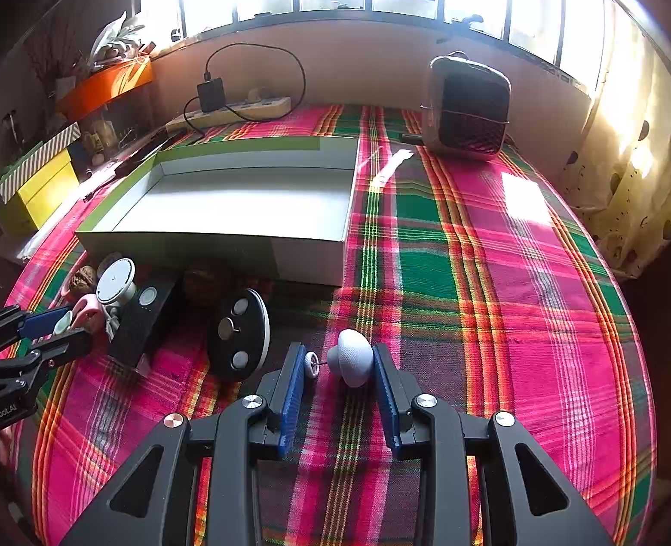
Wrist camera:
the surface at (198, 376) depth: 0.116 meters.
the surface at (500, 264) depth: 0.168 meters.
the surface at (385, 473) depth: 0.088 meters.
